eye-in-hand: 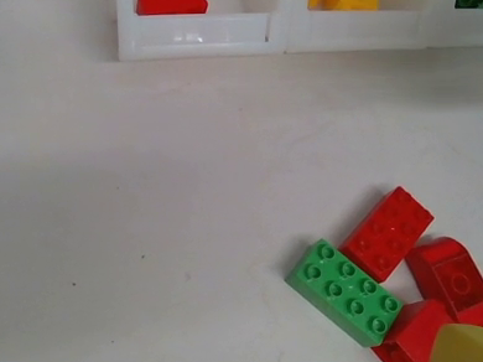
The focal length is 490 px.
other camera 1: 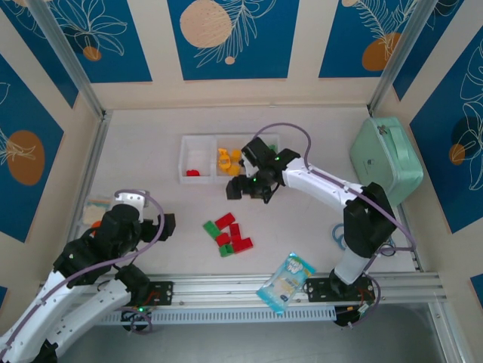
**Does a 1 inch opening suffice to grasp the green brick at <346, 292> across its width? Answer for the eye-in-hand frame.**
No

